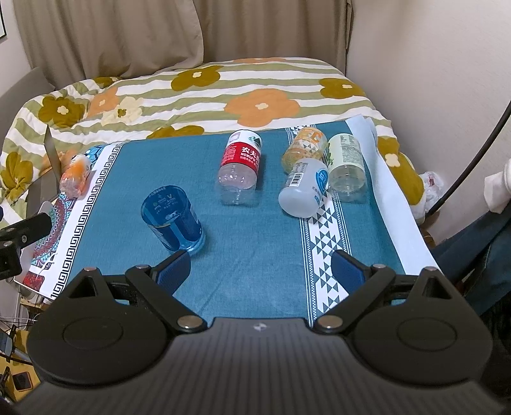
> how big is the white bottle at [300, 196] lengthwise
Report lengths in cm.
about 9.1 cm
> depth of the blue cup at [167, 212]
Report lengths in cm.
about 31.7 cm
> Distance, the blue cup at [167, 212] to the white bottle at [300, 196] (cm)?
about 18.5 cm
